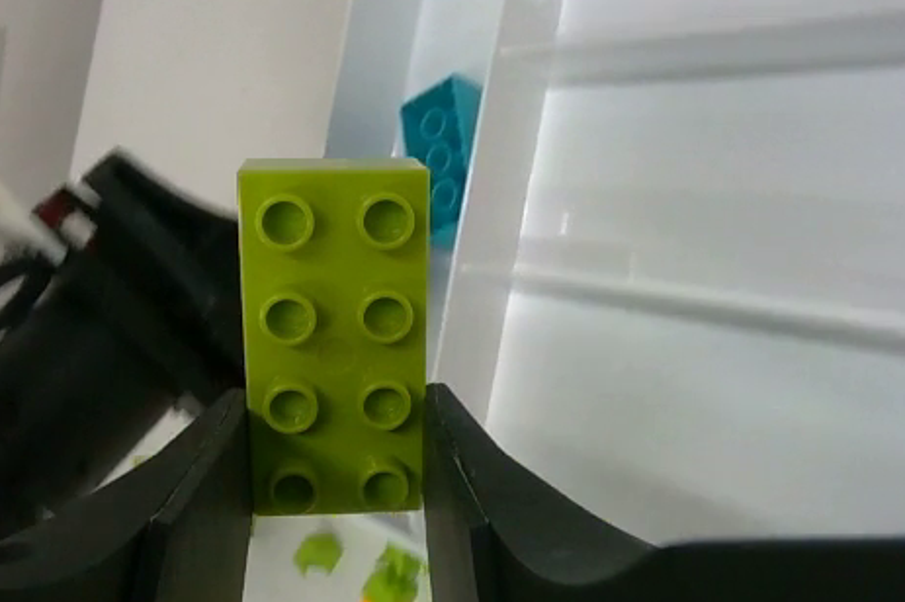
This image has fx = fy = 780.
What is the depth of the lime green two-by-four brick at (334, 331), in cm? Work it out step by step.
Physical size ~ 6.4 cm
Opposite edges: (332, 162), (337, 513)
Apparent size = sqrt((337 - 332)**2 + (513 - 162)**2) = 351 px
Depth = focal length * physical size / apparent size = 780 * 6.4 / 351 = 14.2 cm
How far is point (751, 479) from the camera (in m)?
0.233
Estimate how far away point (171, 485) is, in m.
0.096
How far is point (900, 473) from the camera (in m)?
0.206
